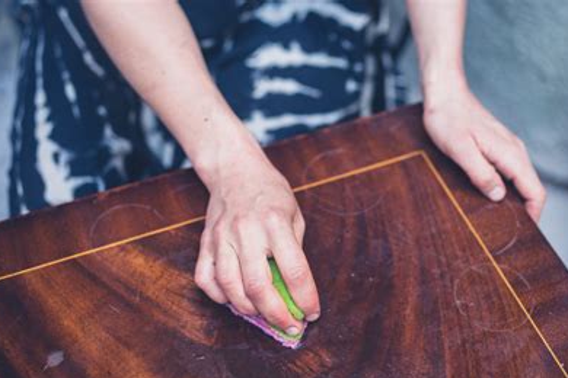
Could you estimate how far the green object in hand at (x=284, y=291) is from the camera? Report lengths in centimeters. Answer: 89.1 centimetres
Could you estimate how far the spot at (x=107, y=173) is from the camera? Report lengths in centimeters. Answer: 116.0 centimetres
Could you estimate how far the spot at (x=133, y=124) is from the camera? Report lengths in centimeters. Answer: 118.9 centimetres
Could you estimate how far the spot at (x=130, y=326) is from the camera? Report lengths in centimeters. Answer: 91.3 centimetres
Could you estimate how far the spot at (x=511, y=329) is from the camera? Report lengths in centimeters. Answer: 90.1 centimetres
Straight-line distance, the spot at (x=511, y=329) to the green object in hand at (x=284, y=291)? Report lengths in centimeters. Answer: 20.2 centimetres
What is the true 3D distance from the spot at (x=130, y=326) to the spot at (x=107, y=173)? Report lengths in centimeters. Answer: 29.2 centimetres
